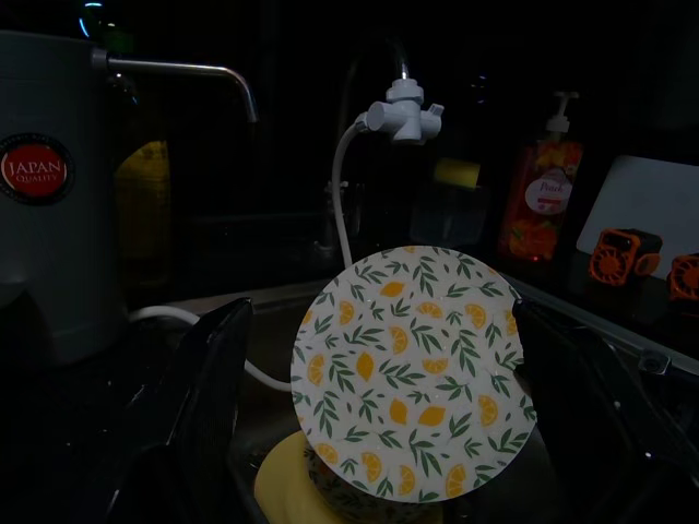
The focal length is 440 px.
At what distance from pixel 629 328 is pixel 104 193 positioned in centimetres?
62.5

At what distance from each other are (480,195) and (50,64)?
1.977ft

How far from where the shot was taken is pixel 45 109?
0.868 ft

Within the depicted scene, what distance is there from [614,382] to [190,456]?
0.228 feet

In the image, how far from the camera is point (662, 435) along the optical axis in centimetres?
6.2

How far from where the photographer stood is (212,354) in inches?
3.09

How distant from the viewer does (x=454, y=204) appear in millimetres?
691

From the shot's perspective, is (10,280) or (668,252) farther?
(668,252)

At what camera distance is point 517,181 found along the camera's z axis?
0.69 m

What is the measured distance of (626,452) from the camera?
6.3cm

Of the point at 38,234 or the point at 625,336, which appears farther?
the point at 625,336

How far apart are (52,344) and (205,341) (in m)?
0.31

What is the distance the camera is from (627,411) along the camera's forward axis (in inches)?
2.60

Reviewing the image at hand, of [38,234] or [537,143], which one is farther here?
[537,143]

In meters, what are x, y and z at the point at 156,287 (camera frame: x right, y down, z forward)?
(-0.209, 0.024, 0.475)

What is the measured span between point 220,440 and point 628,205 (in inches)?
33.95

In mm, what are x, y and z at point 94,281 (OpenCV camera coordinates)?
(-193, 11, 329)

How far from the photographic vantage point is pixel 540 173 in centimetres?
66.2

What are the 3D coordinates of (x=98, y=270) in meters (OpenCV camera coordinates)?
(-0.190, 0.003, 0.329)

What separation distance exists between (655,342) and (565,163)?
29.0 cm

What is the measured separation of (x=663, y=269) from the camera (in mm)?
701
